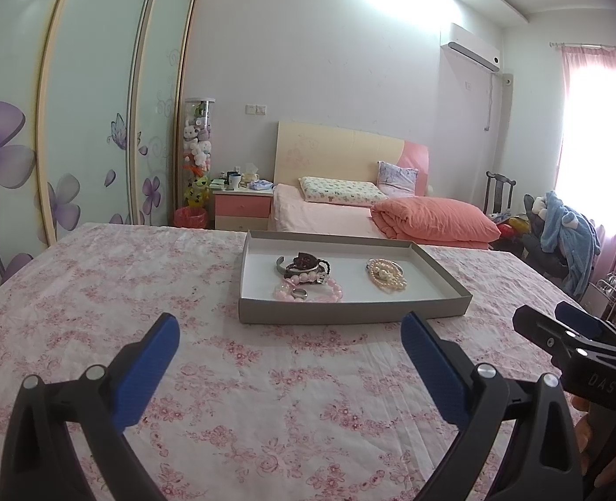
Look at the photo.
Prompt: How far from the camera would you say the grey cardboard tray at (354, 312) is in m?
Response: That's 0.31 m.

Prompt: What's the depth to point (456, 169) in m?
Response: Estimated at 2.57 m.

Prompt: I'd like to know which is nearer the camera: point (135, 100) or point (246, 87).
Response: Should be point (135, 100).

